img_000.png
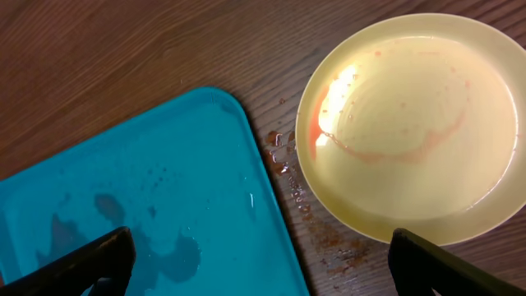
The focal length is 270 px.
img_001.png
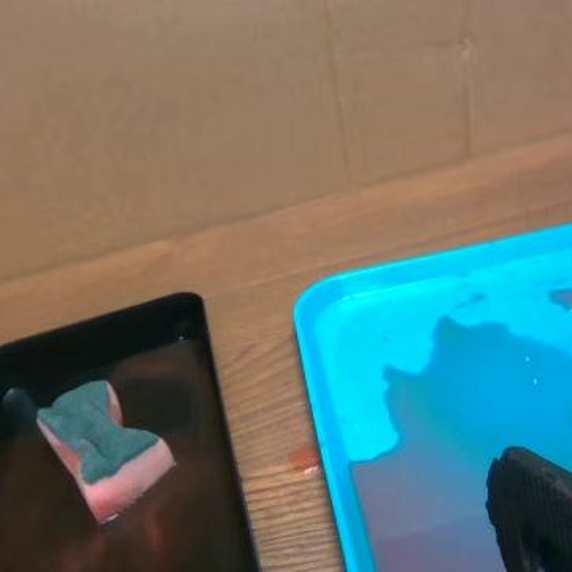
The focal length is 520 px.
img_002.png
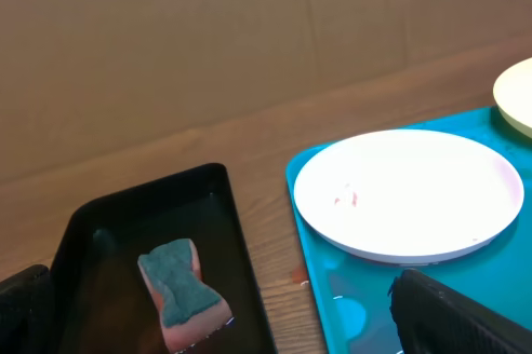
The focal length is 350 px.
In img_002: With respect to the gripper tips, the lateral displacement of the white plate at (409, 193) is 18cm to the right.
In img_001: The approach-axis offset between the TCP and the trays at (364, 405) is 18cm.
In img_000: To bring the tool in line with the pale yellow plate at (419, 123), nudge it right.
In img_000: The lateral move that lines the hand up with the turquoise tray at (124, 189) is 17cm to the left.
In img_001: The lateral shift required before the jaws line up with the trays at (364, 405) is 8cm to the right.
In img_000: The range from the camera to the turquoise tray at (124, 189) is 33cm.
